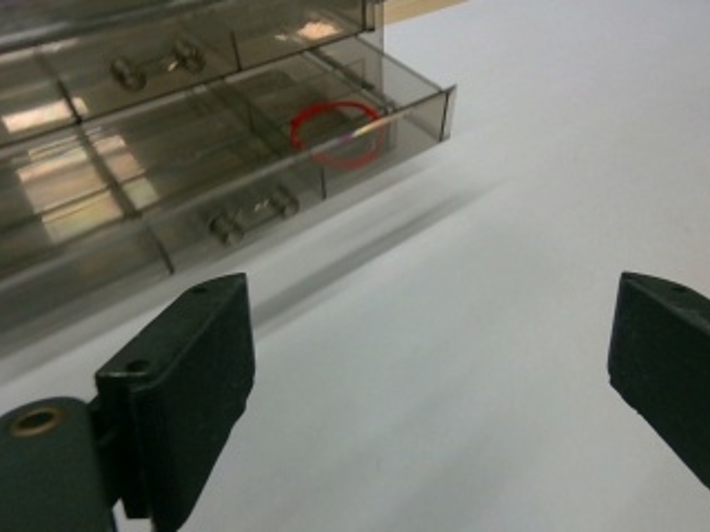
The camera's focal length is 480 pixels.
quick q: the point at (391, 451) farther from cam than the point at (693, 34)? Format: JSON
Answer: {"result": false}
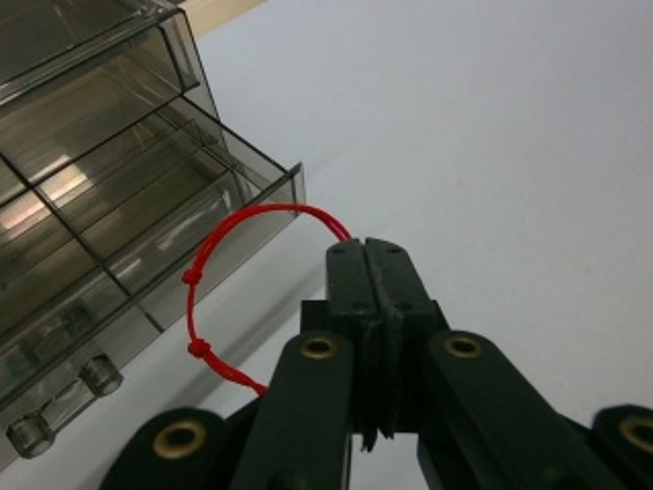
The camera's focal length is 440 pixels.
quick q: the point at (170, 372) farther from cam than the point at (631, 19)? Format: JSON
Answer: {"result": false}
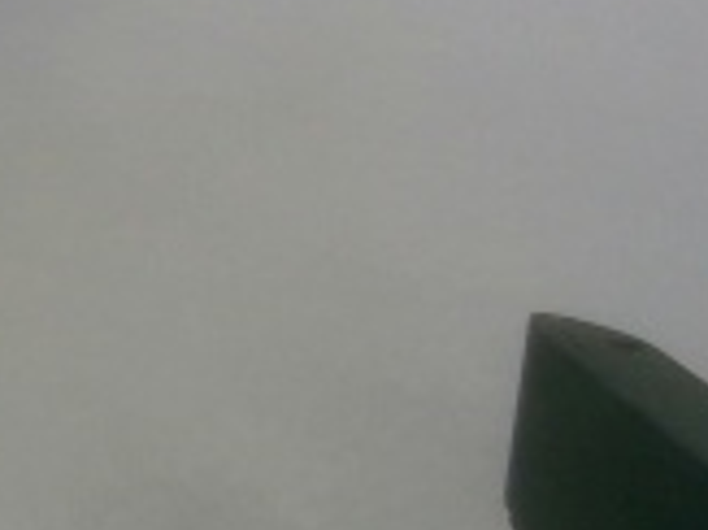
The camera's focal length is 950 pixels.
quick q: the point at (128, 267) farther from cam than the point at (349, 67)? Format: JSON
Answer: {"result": false}
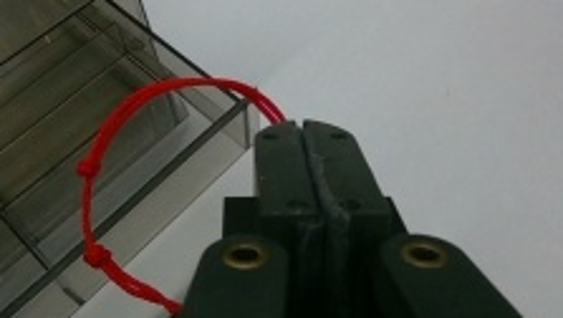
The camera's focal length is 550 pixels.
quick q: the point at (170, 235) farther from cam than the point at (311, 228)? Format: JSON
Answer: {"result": true}
